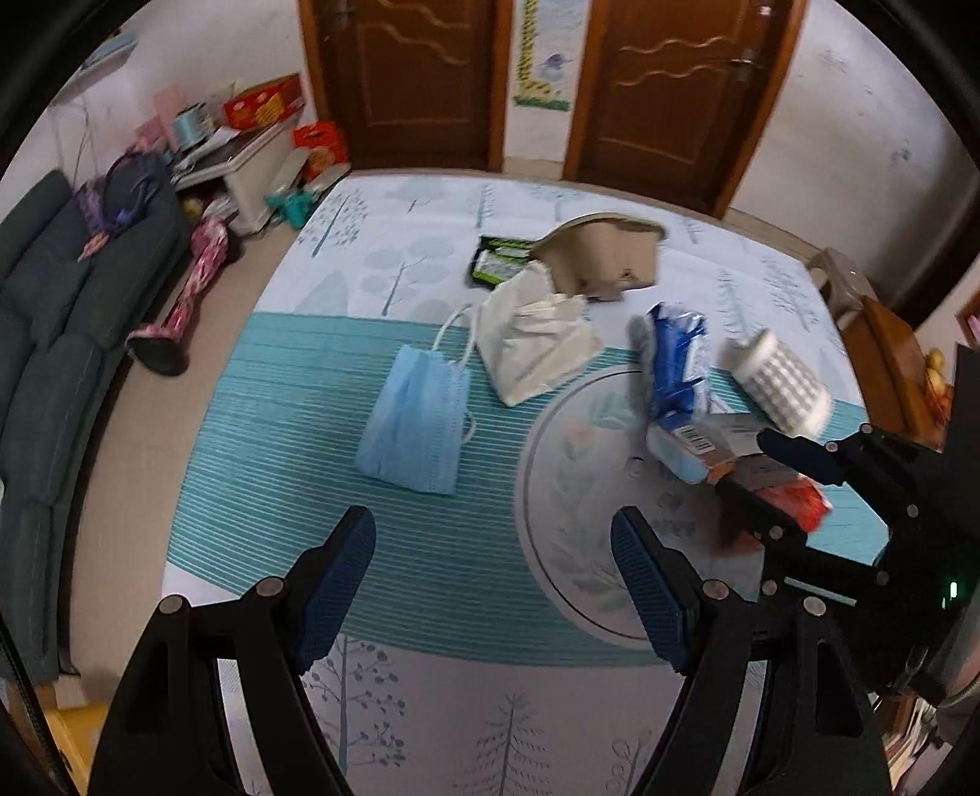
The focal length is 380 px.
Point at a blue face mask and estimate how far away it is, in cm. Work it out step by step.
Pixel: (417, 420)
Edges: (385, 380), (466, 407)
Size in pixels = √((466 − 385)² + (407 − 380)²) = 85 px
Real size ≈ 5.2 cm
Distance from the camera = focal length × real size / size in pixels = 380 × 5.2 / 85 = 23.2 cm
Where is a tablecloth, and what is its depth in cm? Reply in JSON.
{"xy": [307, 490], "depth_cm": 22.6}
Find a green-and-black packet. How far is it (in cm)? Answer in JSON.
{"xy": [500, 261], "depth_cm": 29.0}
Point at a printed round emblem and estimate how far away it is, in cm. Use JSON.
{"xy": [582, 490], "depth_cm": 23.2}
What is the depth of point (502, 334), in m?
0.233
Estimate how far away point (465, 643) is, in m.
0.189
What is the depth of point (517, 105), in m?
1.251
